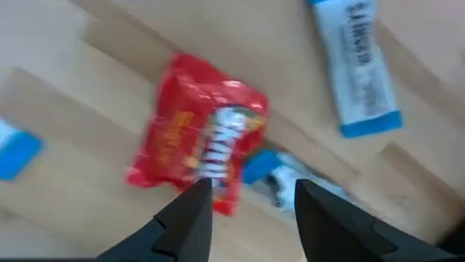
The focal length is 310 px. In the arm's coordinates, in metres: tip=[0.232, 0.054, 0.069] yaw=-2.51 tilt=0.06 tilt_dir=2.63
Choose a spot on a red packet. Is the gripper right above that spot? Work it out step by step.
Red packet: at (210, 118)
Going straight down, the gripper lands at: (249, 131)
Gap right in the image ≈ -0.021 m
Gap up in the image ≈ 0.007 m
Image right, in the arm's axes = (cos(yaw), sin(yaw)) = (cos(-2.51), sin(-2.51)) = (-0.807, -0.590)
Image up, in the arm's axes = (-sin(yaw), cos(yaw)) = (0.590, -0.807)
Move = gap right * image right + gap up * image up = -0.021 * (-0.807, -0.590) + 0.007 * (0.590, -0.807) = (0.021, 0.007) m
Goal = tip + move = (0.232, 0.054) + (0.021, 0.007) = (0.253, 0.061) m
Distance to move = sqrt(0.021^2 + 0.007^2) = 0.022 m
Lined up (within 0.02 m)? 0.022 >= 0.02, so no
